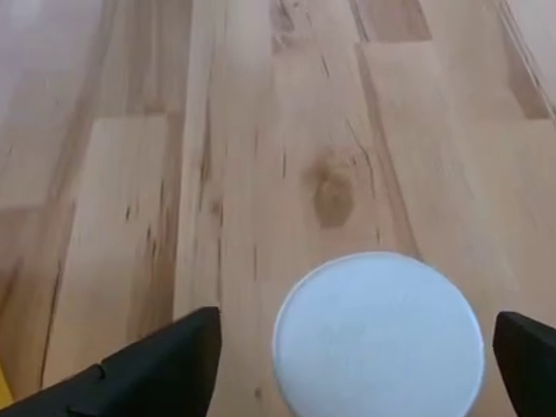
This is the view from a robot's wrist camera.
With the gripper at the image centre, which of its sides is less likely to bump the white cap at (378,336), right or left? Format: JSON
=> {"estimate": "left"}
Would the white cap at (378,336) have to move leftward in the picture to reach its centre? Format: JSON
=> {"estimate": "yes"}
